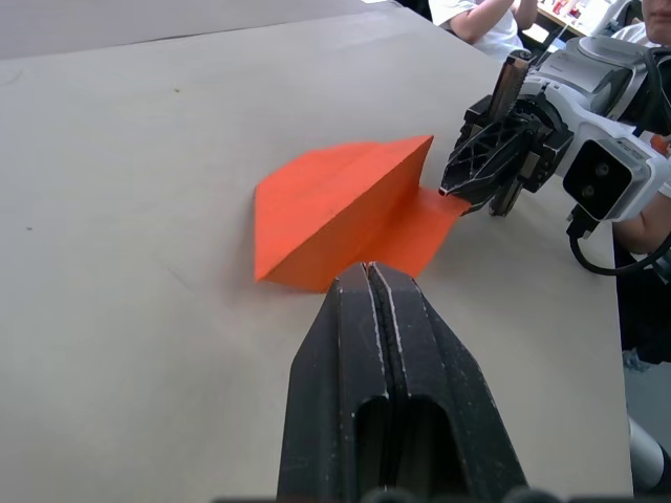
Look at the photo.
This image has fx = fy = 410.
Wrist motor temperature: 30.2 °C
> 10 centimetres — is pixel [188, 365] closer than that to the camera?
Nope
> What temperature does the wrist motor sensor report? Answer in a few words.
30.2 °C
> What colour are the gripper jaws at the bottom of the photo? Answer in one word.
Black
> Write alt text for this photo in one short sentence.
Two robot grippers at a pale table with a folded orange sheet between them.
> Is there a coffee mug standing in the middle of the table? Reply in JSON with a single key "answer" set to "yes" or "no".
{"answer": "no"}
